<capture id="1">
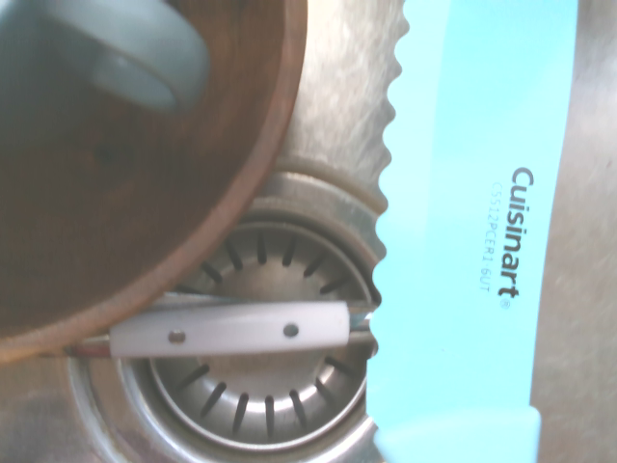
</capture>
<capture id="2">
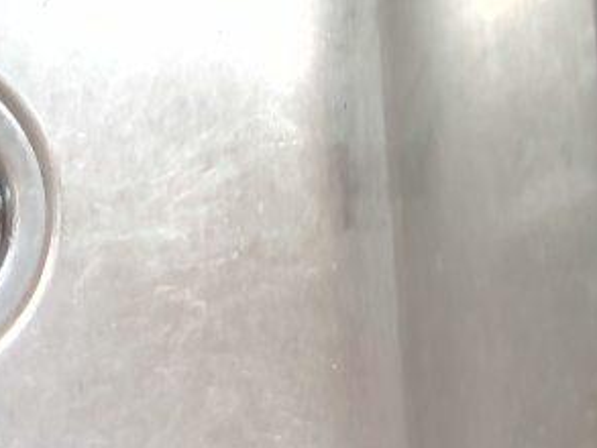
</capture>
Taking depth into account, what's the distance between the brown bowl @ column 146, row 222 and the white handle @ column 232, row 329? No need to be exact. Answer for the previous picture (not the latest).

About 4 centimetres apart.

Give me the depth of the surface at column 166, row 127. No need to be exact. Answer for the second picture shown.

Approximately 40 centimetres.

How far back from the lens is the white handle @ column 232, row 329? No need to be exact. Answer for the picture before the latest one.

Approximately 18 centimetres.

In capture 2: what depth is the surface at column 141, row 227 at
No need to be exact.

It's about 39 centimetres away.

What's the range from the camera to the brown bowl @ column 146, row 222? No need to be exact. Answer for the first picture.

The camera is 18 centimetres from the brown bowl @ column 146, row 222.

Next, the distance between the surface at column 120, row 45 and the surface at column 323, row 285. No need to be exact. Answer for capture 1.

Estimated: 12 centimetres.

